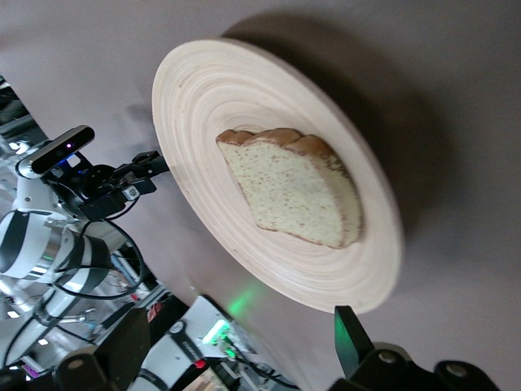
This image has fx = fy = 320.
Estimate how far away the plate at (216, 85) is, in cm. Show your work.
Physical size ≈ 26.9 cm
Opposite edges: (173, 51), (384, 298)
Size in the image = √((384 − 173)² + (298 − 51)²) = 325 px
Depth = focal length × physical size ÷ size in the image = 320 × 26.9 ÷ 325 = 26.5 cm
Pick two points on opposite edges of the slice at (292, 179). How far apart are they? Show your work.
Physical size ≈ 11.1 cm
Opposite edges: (269, 130), (325, 245)
Size in the image = √((325 − 269)² + (245 − 130)²) = 128 px
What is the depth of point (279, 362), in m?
0.78
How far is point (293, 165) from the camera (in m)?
0.24
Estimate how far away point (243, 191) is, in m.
0.31
